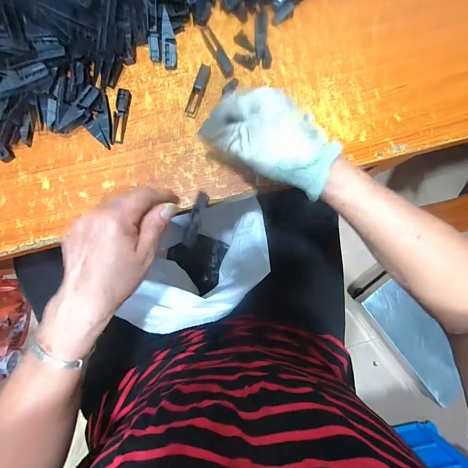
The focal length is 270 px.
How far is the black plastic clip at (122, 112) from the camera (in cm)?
33.0
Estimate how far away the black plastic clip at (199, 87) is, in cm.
33.8
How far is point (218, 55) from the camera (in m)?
0.338
